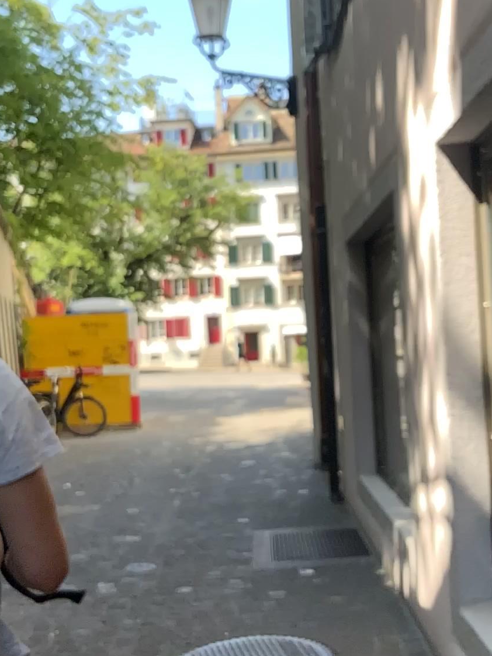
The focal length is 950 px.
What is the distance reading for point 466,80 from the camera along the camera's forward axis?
2799mm

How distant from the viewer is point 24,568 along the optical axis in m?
1.37

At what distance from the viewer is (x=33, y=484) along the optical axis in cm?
141

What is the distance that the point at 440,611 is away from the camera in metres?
3.86

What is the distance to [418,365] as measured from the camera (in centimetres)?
387

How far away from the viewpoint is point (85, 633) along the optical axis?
467cm

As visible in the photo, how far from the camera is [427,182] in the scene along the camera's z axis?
11.8 ft

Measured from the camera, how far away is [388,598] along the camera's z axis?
4.92 metres
